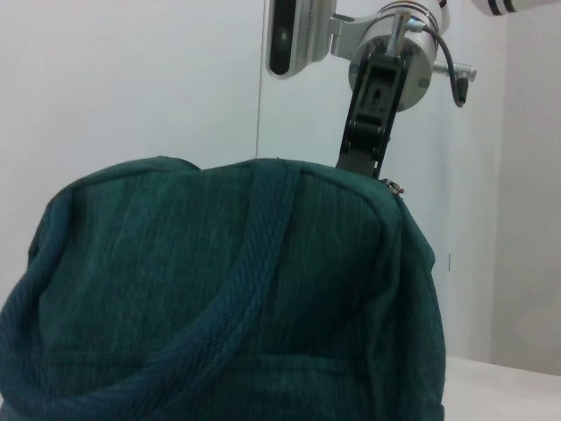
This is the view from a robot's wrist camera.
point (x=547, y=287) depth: 132.6 cm
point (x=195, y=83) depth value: 62.3 cm
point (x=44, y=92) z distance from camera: 49.1 cm
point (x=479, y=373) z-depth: 75.1 cm
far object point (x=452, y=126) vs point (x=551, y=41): point (x=551, y=41)
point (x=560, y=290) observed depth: 130.3 cm
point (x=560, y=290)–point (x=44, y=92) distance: 124.8 cm
